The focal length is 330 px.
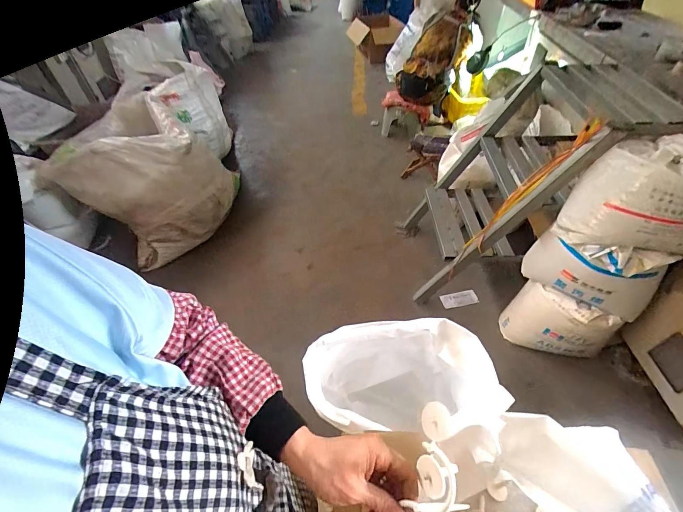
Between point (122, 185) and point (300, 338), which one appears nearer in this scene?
point (122, 185)

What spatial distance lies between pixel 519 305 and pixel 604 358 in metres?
0.38

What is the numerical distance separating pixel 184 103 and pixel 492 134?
1.15m

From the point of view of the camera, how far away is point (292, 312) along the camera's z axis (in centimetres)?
187.2

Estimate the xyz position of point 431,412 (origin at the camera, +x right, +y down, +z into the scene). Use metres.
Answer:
(0.093, 0.161, 0.340)

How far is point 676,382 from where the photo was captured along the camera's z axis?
3.541ft

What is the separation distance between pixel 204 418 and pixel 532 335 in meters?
1.47

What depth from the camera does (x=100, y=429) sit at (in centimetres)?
19.4

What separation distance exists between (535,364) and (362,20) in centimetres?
155.7

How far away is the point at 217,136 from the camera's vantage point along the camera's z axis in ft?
4.70

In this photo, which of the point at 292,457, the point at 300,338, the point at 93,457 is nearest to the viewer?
the point at 93,457

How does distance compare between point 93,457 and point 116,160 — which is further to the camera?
point 116,160

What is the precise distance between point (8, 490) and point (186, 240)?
1513mm

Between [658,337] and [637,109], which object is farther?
[658,337]

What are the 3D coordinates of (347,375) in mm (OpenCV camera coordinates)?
(22, 408, 1130)

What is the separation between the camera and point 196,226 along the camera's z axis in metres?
1.51

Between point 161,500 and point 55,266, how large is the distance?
6.37 inches

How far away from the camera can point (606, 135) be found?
792 mm

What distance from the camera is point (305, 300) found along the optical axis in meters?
1.89

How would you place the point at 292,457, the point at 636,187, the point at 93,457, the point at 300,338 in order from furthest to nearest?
the point at 300,338
the point at 636,187
the point at 292,457
the point at 93,457

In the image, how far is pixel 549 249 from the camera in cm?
115.1

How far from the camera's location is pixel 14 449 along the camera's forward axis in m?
0.15

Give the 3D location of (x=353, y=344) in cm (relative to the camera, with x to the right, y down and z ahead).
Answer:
(3.6, 25.9, 96.6)
